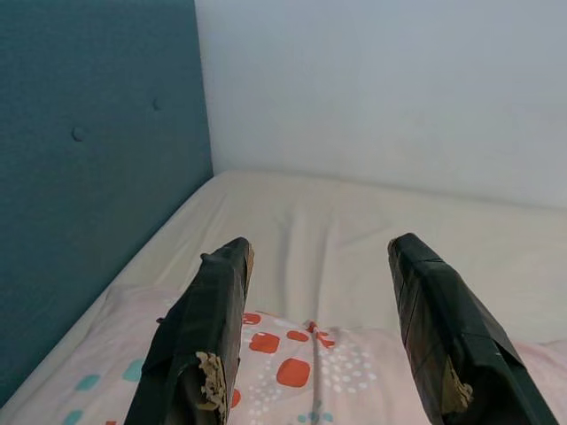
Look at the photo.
1. Is it the case that the surface at [104, 41] is closer to the camera than the surface at [163, 326]? Answer yes or no.
no
2. When you look at this photo, can you tell me which of the two, the surface at [46, 299] or the surface at [190, 93], is positioned farther away from the camera that took it?
the surface at [190, 93]
3. Between the surface at [4, 206] and the surface at [198, 143], what's closest to the camera?
the surface at [4, 206]
4. Say whether the surface at [41, 408] is located less than 5.6 inches from the camera that shot this. Answer yes or no.
no
